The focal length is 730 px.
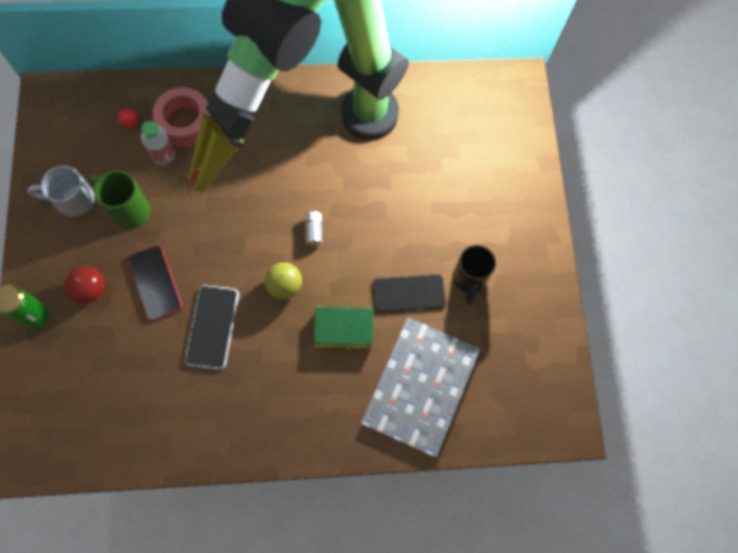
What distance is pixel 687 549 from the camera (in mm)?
1953

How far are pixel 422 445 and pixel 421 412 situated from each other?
61 millimetres

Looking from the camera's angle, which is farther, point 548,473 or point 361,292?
point 548,473

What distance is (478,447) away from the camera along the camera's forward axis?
138.2 cm

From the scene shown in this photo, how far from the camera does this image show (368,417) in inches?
54.18

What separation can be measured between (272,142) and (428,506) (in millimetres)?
1055

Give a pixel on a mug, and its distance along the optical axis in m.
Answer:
(65, 187), 1.505 m

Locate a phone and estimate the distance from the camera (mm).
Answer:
(409, 293), 1459 mm

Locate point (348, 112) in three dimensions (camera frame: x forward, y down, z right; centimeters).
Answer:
(154.6, -34.9, -4.4)

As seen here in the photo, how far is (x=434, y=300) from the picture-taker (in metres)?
1.46

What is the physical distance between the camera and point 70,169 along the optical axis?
56.84 inches

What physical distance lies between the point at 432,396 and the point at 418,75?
0.71m

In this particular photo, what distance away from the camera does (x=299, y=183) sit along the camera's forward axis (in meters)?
1.53

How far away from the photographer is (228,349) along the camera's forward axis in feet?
4.64

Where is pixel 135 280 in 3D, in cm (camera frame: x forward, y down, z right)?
(144.8, 0.8, -46.1)

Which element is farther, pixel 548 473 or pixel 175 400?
pixel 548 473

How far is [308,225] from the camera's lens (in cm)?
147.2

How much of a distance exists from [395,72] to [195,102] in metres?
0.45
